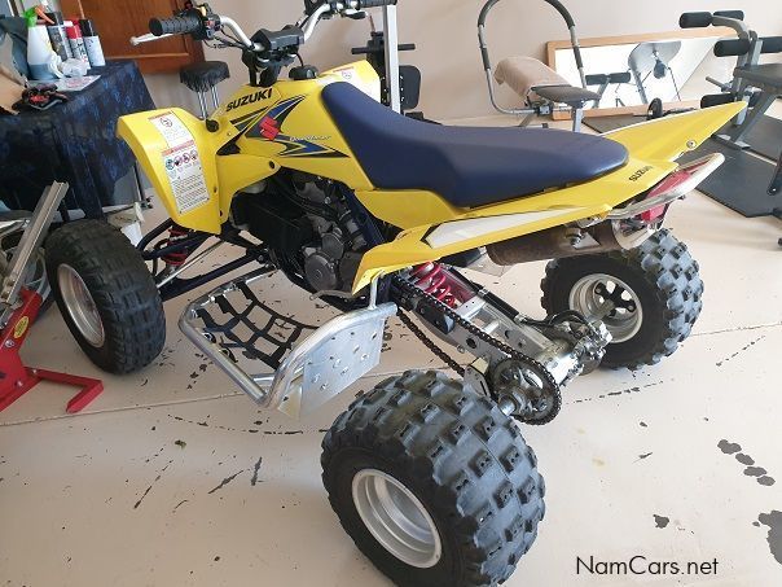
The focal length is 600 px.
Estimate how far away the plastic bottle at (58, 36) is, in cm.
275.0
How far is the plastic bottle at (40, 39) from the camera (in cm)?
260.5
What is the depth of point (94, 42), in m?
2.879
